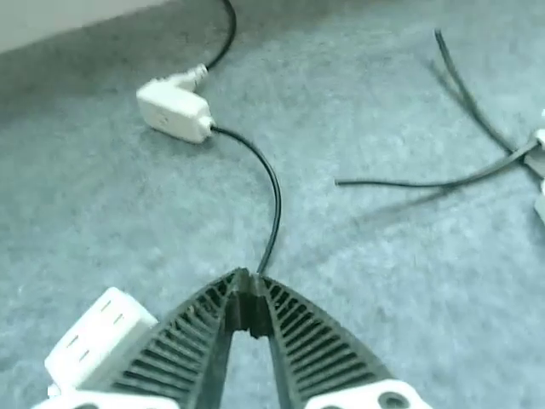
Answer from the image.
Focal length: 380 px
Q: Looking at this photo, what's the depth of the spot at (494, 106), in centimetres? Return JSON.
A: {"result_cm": 28.0}
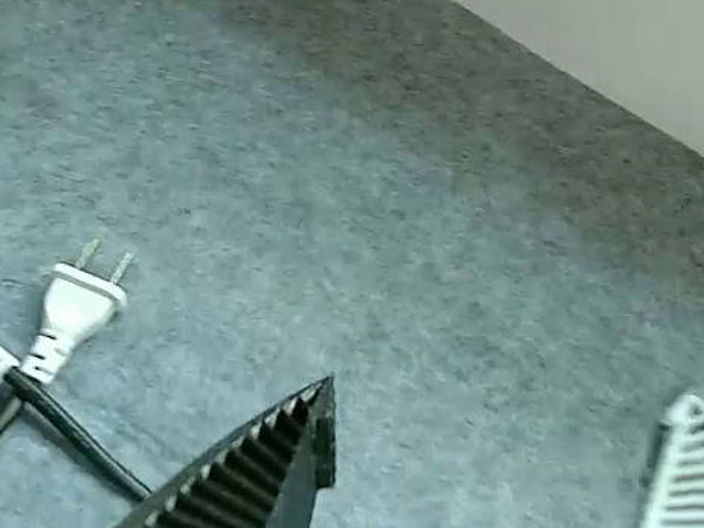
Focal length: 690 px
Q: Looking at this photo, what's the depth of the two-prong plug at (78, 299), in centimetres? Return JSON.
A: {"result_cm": 22.7}
